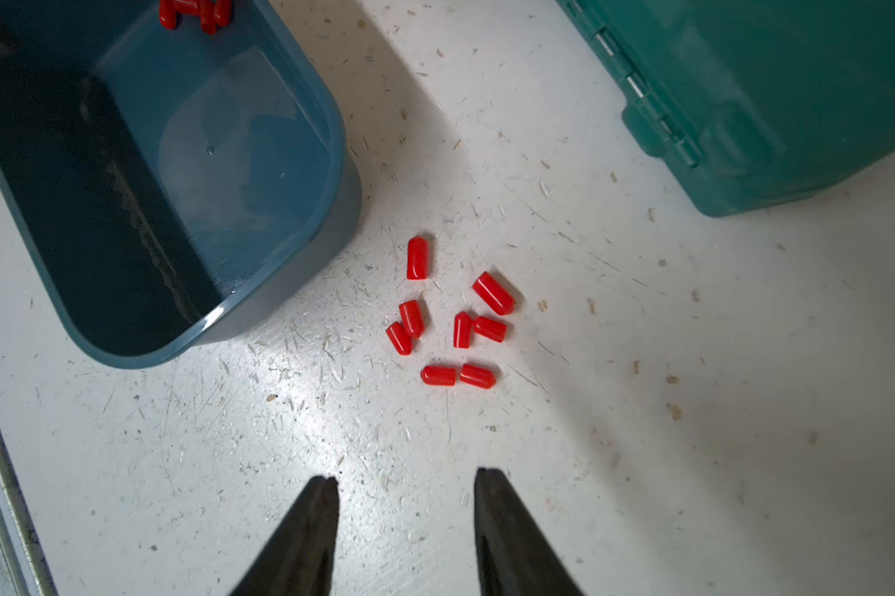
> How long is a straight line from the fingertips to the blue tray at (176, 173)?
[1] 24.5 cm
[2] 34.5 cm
[1] 24.5 cm
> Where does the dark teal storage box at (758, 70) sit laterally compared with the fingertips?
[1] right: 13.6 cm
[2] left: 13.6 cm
[1] right: 13.6 cm
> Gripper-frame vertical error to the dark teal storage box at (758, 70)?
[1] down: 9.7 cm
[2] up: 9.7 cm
[2] up: 9.7 cm
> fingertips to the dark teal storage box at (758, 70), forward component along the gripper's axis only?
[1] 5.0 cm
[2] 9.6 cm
[2] 9.6 cm
